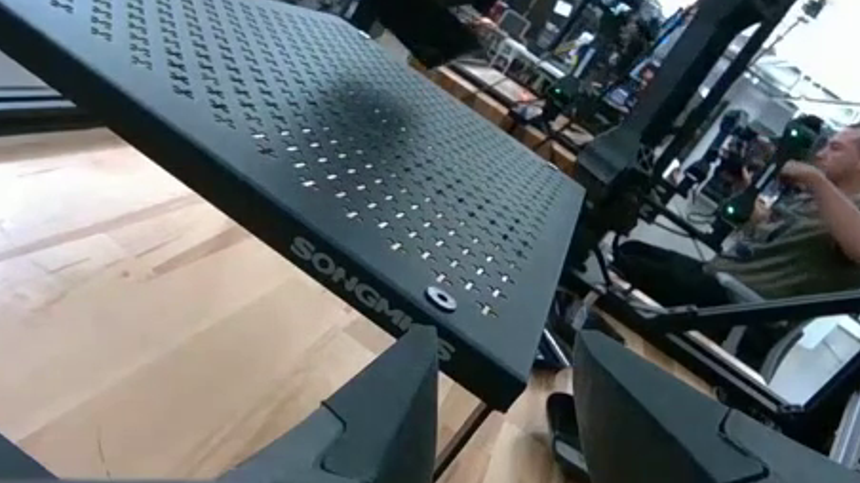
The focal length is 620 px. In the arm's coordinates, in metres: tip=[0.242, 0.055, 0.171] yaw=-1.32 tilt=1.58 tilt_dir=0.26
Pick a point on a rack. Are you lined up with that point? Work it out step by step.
Rack: pixel (305, 154)
Where the gripper would land if lowered straight down: below the image
Gap right in the image: about -0.062 m
Gap up in the image: about 0.098 m
Image right, in the arm's axes = (cos(yaw), sin(yaw)) = (cos(-1.32), sin(-1.32)) = (0.248, -0.969)
Image up, in the arm's axes = (-sin(yaw), cos(yaw)) = (0.969, 0.248)
Move = gap right * image right + gap up * image up = -0.062 * (0.248, -0.969) + 0.098 * (0.969, 0.248) = (0.080, 0.084) m
Goal = tip + move = (0.242, 0.055) + (0.080, 0.084) = (0.322, 0.139) m
Distance to move = sqrt(0.080^2 + 0.084^2) = 0.116 m
Lined up (within 0.02 m)? 0.116 >= 0.02, so no
